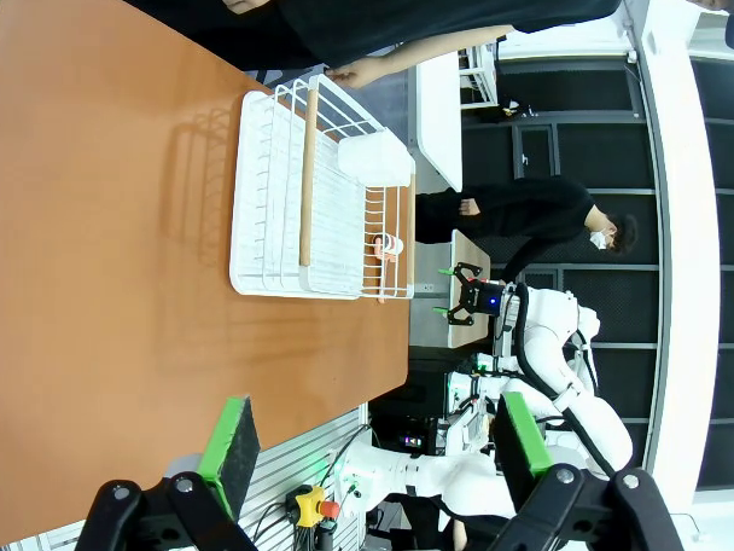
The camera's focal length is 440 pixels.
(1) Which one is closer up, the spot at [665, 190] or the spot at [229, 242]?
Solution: the spot at [229, 242]
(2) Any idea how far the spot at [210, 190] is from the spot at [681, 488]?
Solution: roughly 4466 millimetres
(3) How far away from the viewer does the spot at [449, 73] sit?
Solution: roughly 1723 millimetres
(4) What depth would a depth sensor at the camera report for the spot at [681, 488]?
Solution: roughly 2960 millimetres
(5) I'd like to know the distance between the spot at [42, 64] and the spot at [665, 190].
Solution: roughly 4173 millimetres
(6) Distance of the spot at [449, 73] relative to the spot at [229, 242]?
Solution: roughly 1510 millimetres
